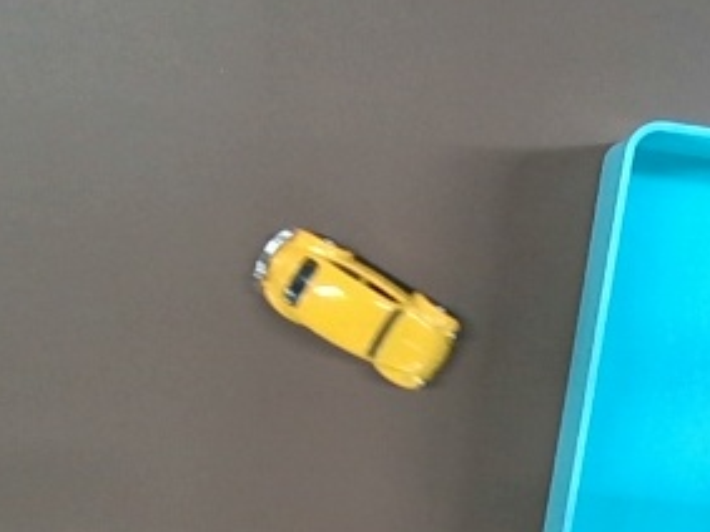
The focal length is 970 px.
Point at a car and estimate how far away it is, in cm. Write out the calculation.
Position in the image: (319, 287)
Edges: (262, 249), (446, 362)
Span in the image = √((446 - 262)² + (362 - 249)²) = 216 px
Real span ≈ 11.4 cm
Depth = focal length · real span / span in the image = 970 · 11.4 / 216 = 51.2 cm
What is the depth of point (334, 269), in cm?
49.6
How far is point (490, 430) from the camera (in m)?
0.549
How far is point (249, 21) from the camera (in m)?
0.488
